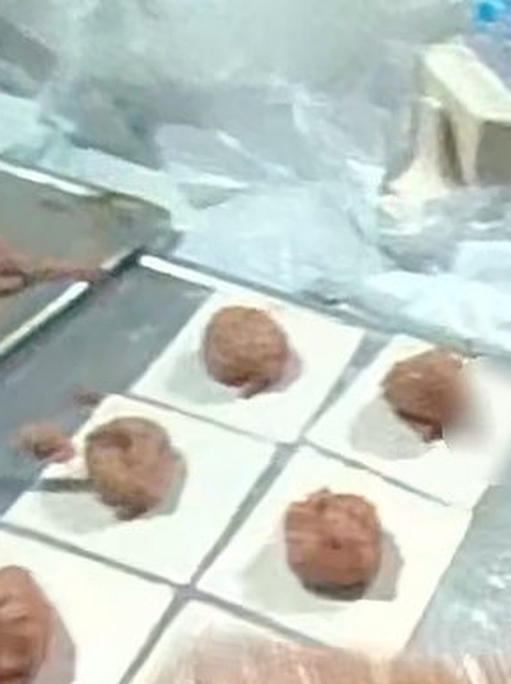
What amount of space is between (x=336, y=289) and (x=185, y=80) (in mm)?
161

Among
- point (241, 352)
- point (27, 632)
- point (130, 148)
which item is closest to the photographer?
point (27, 632)

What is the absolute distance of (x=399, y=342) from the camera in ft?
1.756

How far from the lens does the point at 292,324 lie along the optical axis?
535mm

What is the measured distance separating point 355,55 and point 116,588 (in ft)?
1.205

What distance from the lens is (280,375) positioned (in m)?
0.505

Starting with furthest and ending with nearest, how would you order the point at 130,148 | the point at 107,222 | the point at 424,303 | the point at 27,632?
the point at 130,148, the point at 107,222, the point at 424,303, the point at 27,632

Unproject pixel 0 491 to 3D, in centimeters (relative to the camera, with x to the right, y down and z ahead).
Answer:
(-9.4, 5.6, 45.3)

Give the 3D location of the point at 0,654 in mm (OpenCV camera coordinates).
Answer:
(-79, 96, 369)

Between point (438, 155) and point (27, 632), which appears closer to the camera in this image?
point (27, 632)

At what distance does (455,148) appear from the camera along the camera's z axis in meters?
0.624

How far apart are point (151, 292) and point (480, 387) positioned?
0.511ft

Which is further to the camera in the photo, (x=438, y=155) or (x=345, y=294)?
(x=438, y=155)

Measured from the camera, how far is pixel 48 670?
1.225 feet

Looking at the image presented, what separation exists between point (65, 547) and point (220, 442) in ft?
0.280

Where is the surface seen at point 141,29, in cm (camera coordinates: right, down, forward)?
(-6.1, -16.7, 69.4)

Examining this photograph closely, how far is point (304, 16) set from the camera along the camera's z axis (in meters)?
0.655

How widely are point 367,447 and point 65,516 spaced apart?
122 millimetres

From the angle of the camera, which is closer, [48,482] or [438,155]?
[48,482]

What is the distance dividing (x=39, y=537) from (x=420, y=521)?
0.139 meters

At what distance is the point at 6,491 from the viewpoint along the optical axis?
1.486 feet

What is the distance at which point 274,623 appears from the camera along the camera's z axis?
0.401 metres

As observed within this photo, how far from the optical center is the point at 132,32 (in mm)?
690
